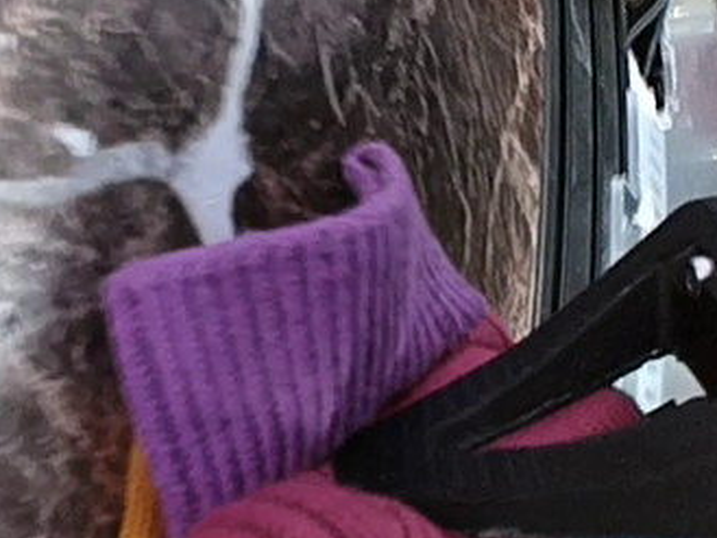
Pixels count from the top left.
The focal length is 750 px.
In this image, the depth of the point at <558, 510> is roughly 3.4 inches.
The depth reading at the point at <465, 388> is 4.2 inches.
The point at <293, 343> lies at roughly 3.9 inches from the camera.
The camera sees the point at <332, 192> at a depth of 5.1 inches.
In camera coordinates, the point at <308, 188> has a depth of 4.9 inches.
